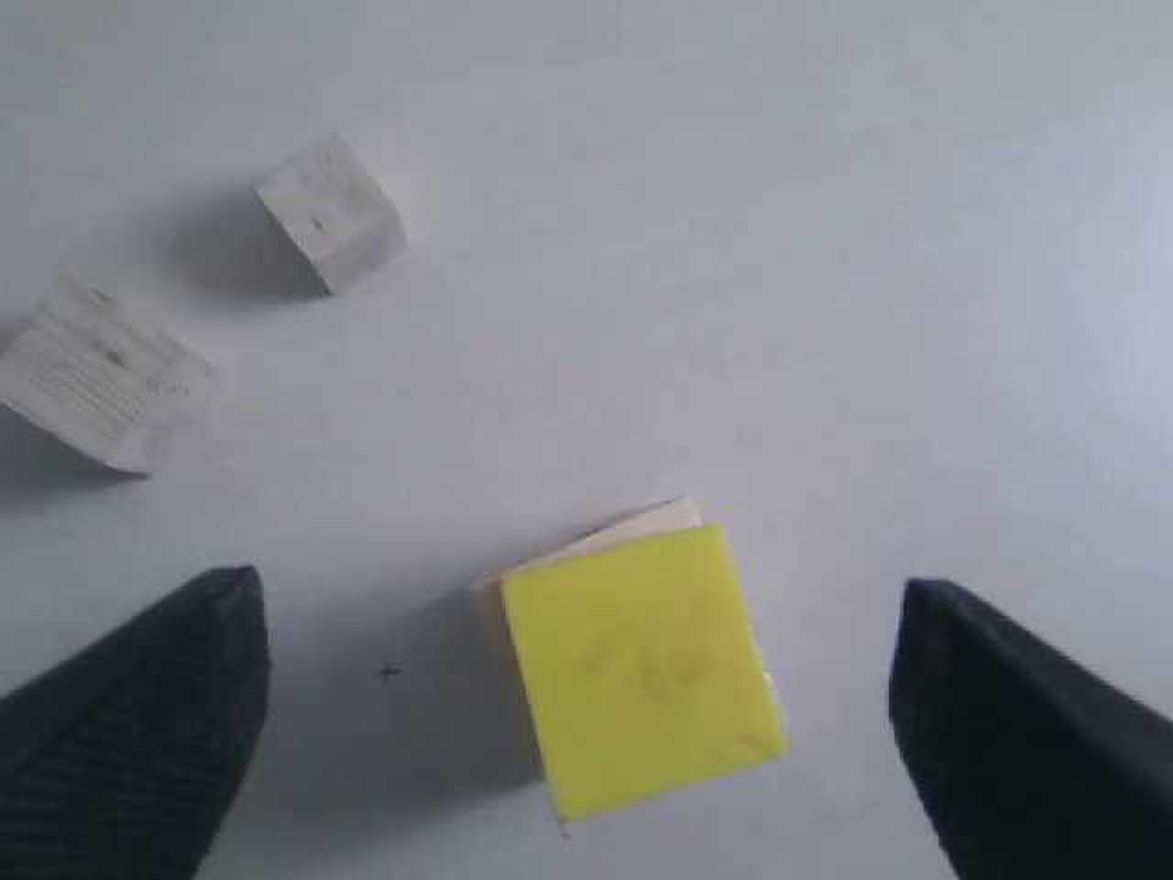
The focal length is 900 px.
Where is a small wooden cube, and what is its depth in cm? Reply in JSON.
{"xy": [332, 209], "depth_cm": 33.9}
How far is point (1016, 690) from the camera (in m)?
0.09
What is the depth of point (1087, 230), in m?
0.41
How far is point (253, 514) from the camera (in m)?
0.36
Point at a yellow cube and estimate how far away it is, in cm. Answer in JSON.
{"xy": [649, 695], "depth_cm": 22.4}
